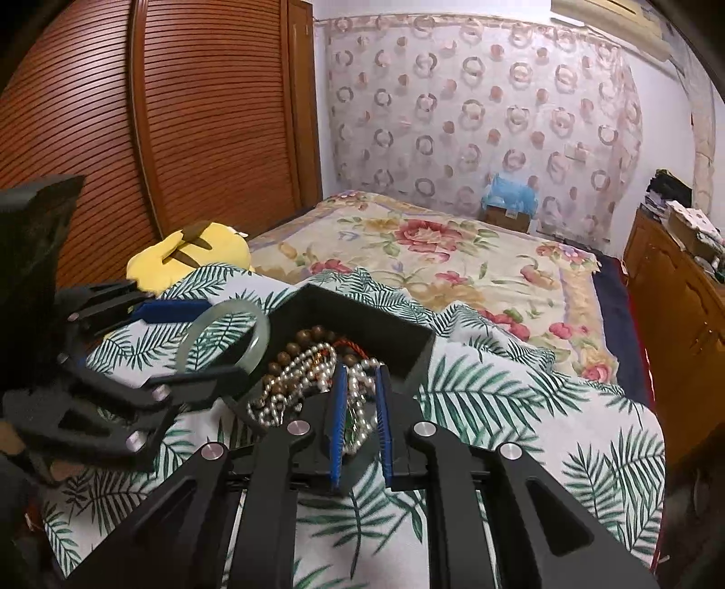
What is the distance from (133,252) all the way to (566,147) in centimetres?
227.8

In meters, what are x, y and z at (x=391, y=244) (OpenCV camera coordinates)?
(0.115, -0.228, 1.027)

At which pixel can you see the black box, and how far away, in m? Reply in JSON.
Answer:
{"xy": [408, 335], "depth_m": 0.214}

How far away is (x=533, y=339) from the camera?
61.3cm

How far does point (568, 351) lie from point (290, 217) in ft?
3.968

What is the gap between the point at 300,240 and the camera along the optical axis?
38.59 inches

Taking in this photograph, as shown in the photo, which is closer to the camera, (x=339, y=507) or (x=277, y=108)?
(x=339, y=507)

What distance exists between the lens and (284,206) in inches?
48.38

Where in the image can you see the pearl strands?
(299,367)

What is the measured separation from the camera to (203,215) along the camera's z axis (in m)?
0.852

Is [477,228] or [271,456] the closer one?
[271,456]

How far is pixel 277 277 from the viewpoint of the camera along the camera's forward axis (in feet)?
2.701

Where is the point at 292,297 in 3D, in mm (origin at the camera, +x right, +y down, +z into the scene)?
(-61, -7, 242)

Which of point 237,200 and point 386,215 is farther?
point 386,215

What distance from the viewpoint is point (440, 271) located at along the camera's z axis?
0.872 meters

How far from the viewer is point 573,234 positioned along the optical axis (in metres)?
1.466

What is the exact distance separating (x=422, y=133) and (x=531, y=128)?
2.485 feet

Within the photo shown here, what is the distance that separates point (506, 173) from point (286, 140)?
1.408 m

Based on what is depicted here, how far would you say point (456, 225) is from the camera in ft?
3.750
